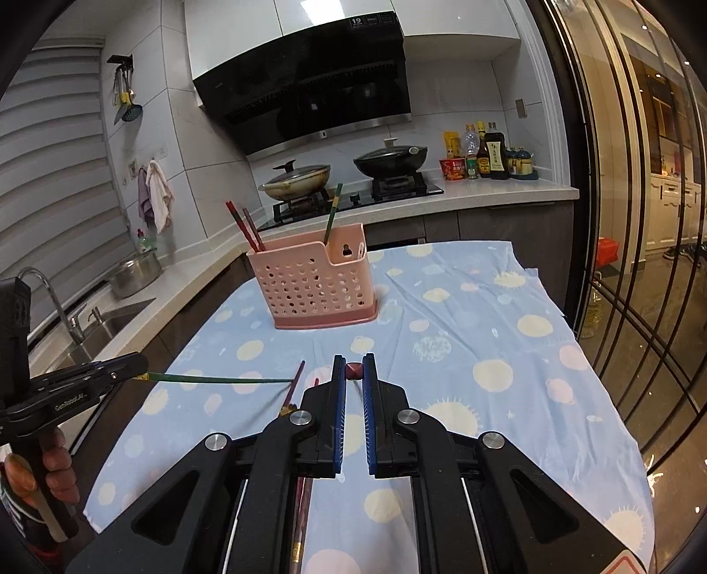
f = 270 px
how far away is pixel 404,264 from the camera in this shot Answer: around 58.5cm
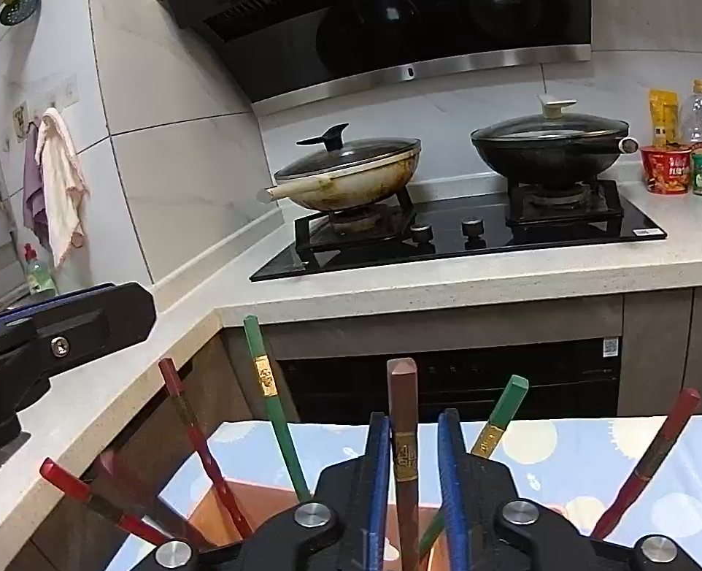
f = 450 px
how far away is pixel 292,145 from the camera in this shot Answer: around 124.3cm
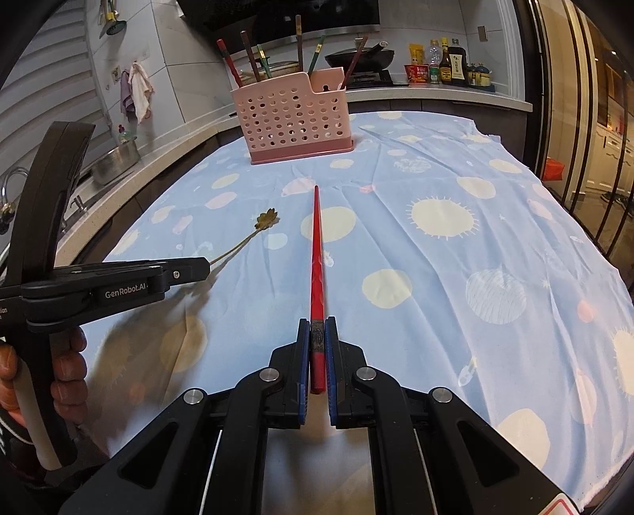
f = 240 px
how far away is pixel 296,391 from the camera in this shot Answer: around 7.1cm
